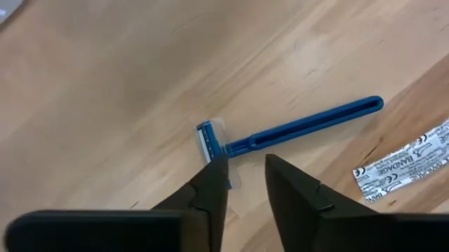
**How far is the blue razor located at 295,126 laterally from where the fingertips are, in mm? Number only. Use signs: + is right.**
+33

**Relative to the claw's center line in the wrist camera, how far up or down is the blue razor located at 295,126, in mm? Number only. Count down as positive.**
-8

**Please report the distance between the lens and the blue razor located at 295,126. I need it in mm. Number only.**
142

